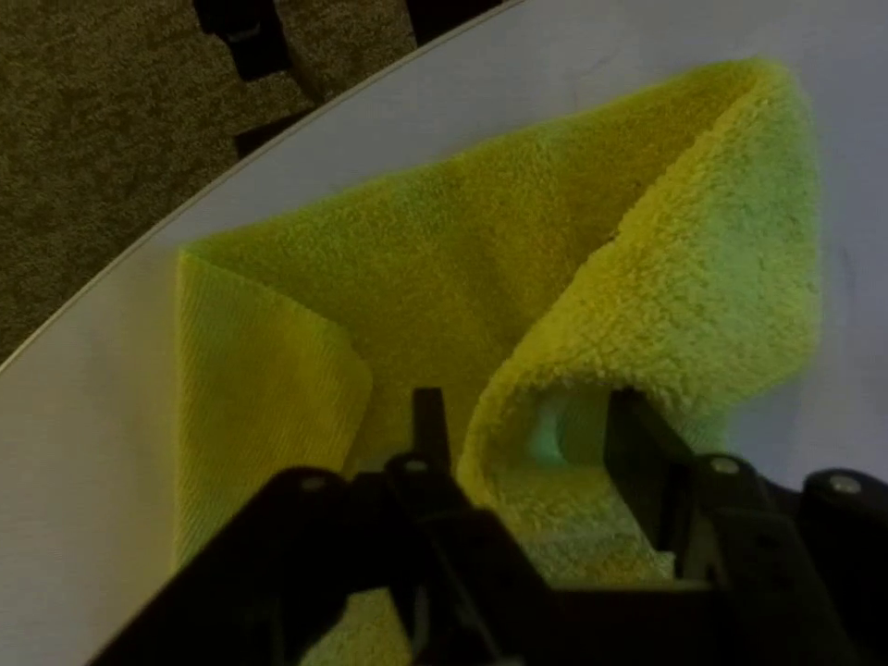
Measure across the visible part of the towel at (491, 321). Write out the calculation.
Actual span ≈ 19.5 cm
Edge pixels: (178, 321), (818, 321)
Apparent span = 818 - 178 = 640 px
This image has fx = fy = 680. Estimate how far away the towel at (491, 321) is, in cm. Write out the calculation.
Distance = focal length * actual span / apparent span = 680 * 19.5 / 640 = 20.7 cm
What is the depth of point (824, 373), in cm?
21.4
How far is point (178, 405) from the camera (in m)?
0.235
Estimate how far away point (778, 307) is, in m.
0.181
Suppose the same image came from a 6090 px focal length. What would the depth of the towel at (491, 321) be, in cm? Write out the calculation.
Distance = focal length * actual span / apparent span = 6090 * 19.5 / 640 = 185.6 cm
